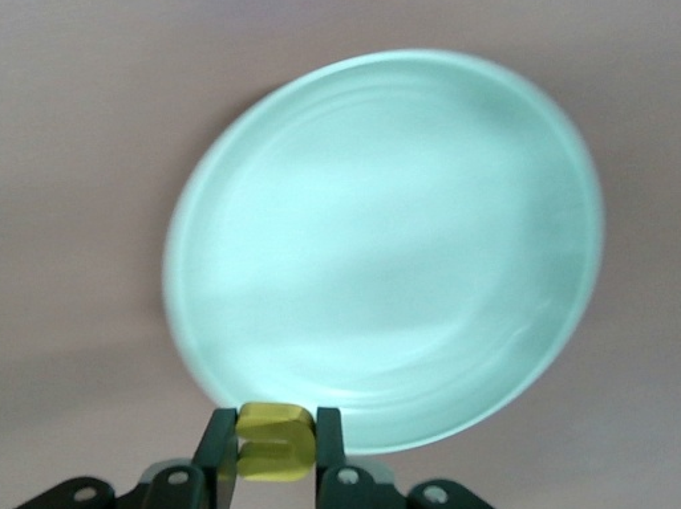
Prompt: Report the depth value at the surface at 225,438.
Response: 5.5 inches

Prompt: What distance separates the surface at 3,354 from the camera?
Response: 9.6 inches

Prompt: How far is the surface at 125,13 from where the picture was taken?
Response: 7.8 inches

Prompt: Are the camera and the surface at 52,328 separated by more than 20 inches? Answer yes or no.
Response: No

